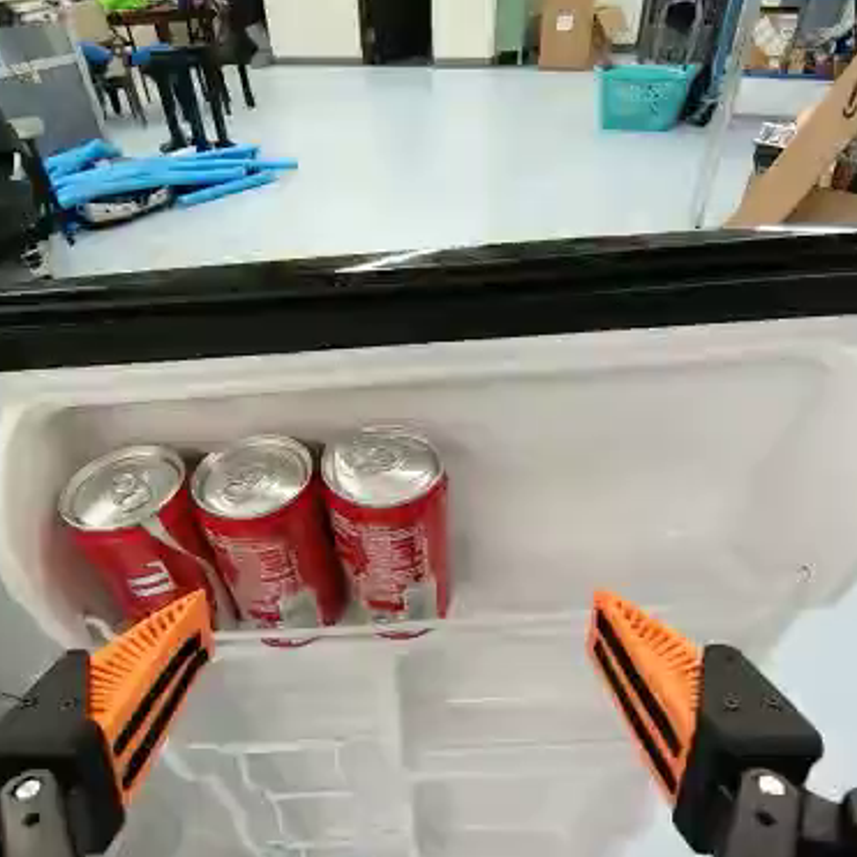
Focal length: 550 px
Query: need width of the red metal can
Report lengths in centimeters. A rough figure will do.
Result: 5
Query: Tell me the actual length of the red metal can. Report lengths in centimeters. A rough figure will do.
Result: 9
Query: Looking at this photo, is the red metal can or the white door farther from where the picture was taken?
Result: white door
